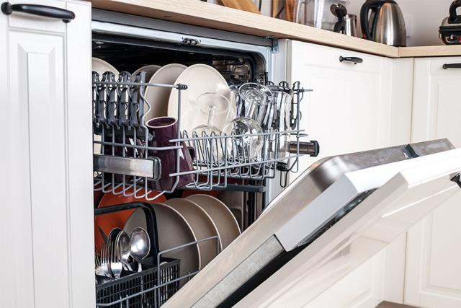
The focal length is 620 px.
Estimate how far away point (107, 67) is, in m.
1.23
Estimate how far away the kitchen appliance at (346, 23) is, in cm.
231.7
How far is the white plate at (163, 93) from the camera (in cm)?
133.6
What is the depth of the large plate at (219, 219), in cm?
153.7
